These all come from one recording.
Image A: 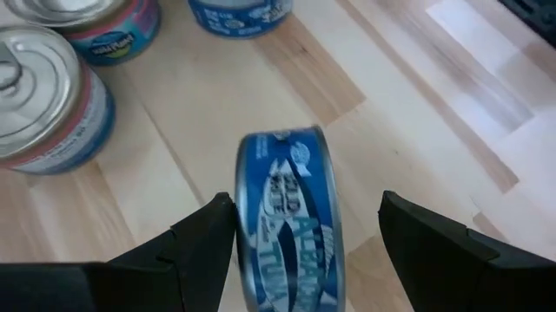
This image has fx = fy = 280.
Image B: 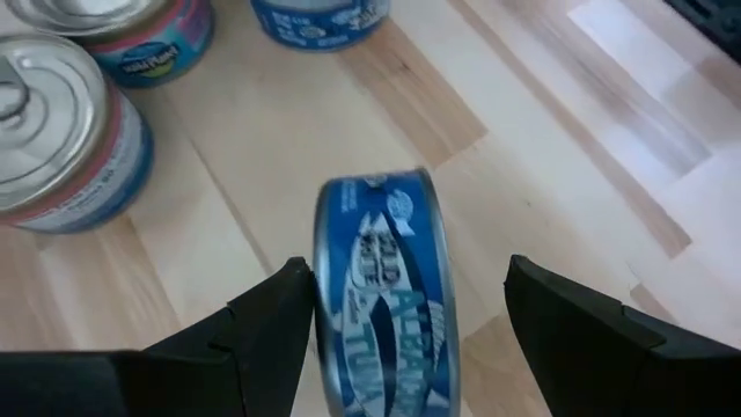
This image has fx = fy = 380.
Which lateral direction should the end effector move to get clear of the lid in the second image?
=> right
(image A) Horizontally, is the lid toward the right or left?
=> left
